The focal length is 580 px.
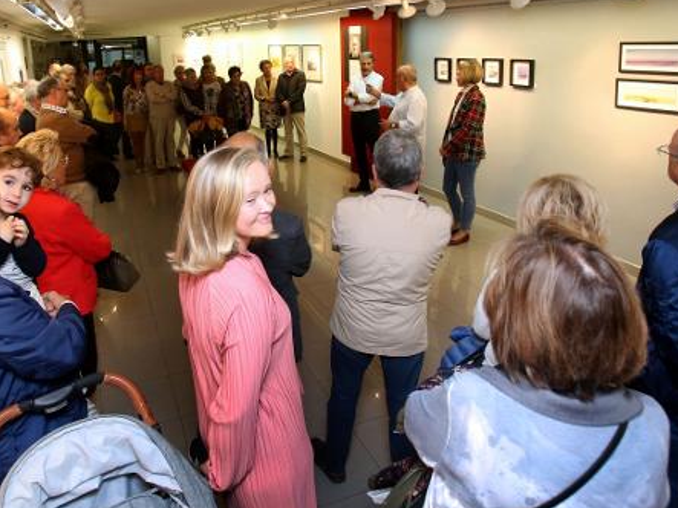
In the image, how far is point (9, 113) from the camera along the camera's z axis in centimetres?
322

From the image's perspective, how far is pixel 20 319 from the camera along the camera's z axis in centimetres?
141

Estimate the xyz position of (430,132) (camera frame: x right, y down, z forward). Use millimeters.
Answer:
(1193, -1600, 7652)

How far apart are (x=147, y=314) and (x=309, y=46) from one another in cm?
732

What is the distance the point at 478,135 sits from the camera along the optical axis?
5695 mm

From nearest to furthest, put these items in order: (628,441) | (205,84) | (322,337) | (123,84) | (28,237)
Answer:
1. (628,441)
2. (28,237)
3. (322,337)
4. (205,84)
5. (123,84)

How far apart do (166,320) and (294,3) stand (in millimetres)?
5068

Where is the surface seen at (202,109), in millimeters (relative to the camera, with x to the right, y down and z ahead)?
(-2149, -2279, 8885)

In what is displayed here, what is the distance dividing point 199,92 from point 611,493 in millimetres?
8718

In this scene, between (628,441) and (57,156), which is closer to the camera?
(628,441)

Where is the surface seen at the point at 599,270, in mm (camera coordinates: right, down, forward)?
(475, 29, 1103)

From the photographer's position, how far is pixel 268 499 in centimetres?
160

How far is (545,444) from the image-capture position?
1057 millimetres

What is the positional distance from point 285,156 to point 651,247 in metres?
8.83

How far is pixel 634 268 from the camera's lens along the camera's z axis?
204 inches

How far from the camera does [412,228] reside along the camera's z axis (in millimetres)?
2238

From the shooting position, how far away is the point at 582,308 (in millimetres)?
1074

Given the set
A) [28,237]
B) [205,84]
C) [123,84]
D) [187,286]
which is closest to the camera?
[187,286]

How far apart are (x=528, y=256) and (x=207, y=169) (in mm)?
815

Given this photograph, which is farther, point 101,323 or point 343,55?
point 343,55

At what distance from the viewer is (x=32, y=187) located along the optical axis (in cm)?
228

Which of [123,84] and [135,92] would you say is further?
[123,84]

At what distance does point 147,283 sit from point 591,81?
14.2 feet
